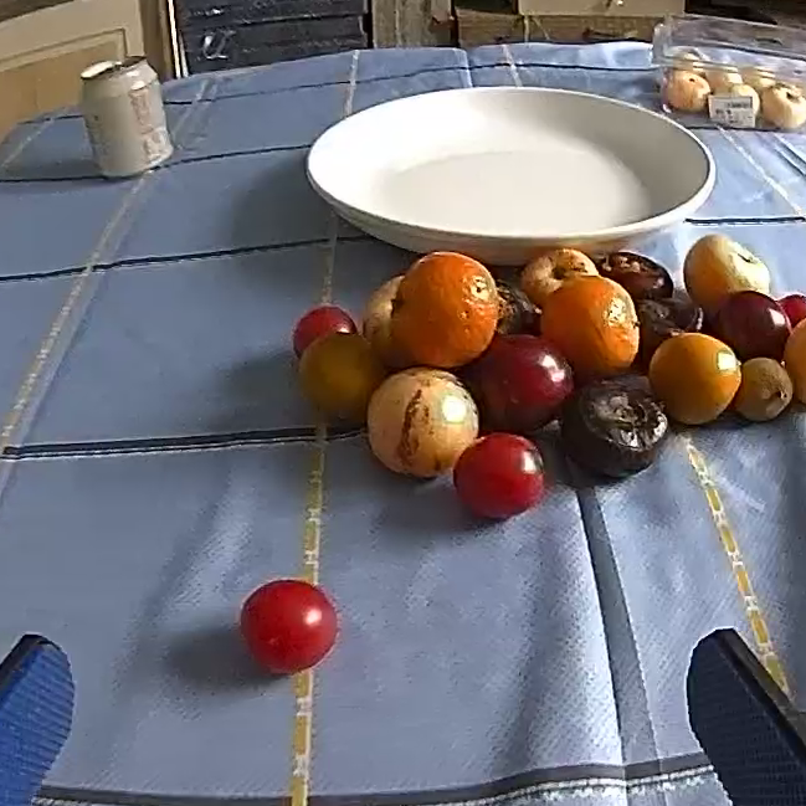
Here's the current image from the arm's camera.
What's the stray red tomato seen at (287, 617)'s width in inches? Reply in plain English.
Close to 1.2in.
Seen from the camera, which is farther off, the drink can or the stray red tomato seen at (287, 617)? Reply in plain English.
The drink can is the more distant one.
